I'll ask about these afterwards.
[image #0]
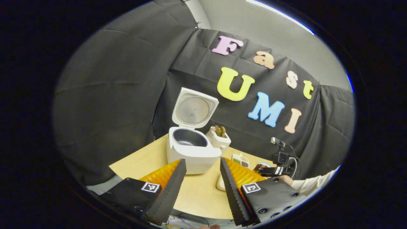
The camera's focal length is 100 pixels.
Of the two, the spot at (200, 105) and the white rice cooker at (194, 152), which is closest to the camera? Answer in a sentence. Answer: Checking the spot at (200, 105) against the white rice cooker at (194, 152), the one with less depth is the white rice cooker at (194, 152).
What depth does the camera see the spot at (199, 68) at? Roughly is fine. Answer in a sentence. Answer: From the viewpoint of this photo, the spot at (199, 68) is 93 cm away.
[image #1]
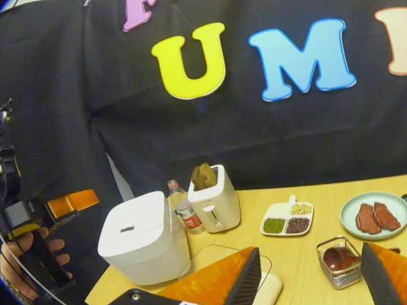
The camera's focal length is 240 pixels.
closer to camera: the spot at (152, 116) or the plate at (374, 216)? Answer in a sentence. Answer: Looking at the spot at (152, 116) and the plate at (374, 216), the camera sits closer to the plate at (374, 216).
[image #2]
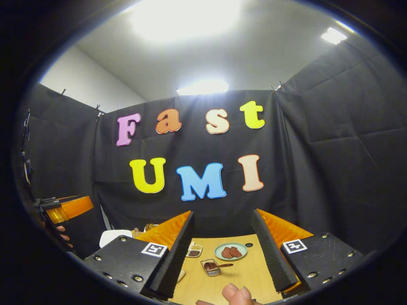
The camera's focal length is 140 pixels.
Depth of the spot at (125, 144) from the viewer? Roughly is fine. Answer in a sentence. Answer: In camera coordinates, the spot at (125, 144) has a depth of 108 cm.
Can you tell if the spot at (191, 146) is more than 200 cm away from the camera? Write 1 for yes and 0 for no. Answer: 0
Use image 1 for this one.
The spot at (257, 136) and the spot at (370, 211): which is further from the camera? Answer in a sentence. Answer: When the spot at (257, 136) and the spot at (370, 211) are compared by camera distance, the farther is the spot at (257, 136).
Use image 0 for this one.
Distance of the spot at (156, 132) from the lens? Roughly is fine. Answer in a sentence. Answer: The range from the camera to the spot at (156, 132) is 113 cm.
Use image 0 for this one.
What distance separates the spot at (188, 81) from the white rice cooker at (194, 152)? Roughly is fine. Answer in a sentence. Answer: The white rice cooker at (194, 152) lies at a distance from the spot at (188, 81) of about 82 cm.
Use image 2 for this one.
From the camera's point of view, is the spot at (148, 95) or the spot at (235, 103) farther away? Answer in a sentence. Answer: Between the spot at (235, 103) and the spot at (148, 95), the one lying at greater depth is the spot at (148, 95).
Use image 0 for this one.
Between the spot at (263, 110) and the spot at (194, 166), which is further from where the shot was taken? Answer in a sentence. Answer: In terms of distance to the camera, between the spot at (194, 166) and the spot at (263, 110) the larger belongs to the spot at (263, 110).
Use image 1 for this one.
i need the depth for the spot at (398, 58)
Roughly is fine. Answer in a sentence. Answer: Relative to the camera, the spot at (398, 58) sits at a depth of 52 cm.
